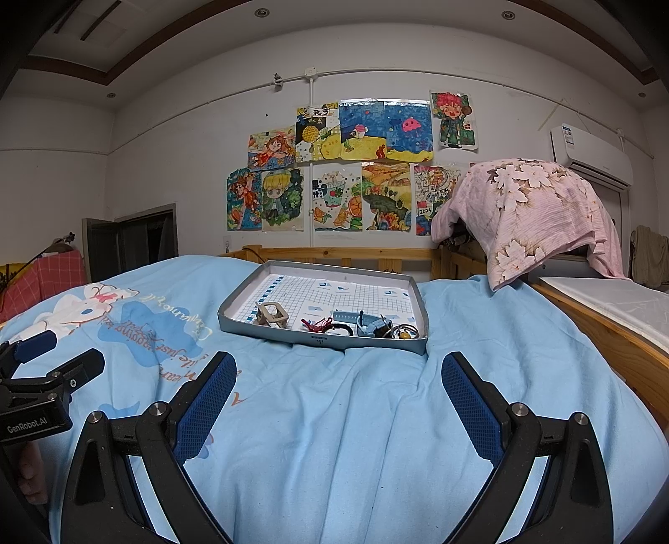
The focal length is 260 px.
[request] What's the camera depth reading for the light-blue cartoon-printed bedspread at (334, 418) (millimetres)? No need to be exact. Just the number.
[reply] 227
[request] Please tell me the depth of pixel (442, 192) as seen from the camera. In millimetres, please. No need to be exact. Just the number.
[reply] 1202
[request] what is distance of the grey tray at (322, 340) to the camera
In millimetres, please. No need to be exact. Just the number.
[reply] 376
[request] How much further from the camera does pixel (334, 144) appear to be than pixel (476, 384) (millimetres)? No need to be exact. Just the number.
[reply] 1169
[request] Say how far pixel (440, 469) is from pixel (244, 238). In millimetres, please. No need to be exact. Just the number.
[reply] 1503
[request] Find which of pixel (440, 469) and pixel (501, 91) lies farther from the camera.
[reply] pixel (501, 91)
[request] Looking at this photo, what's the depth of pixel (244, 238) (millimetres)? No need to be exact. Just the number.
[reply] 1454
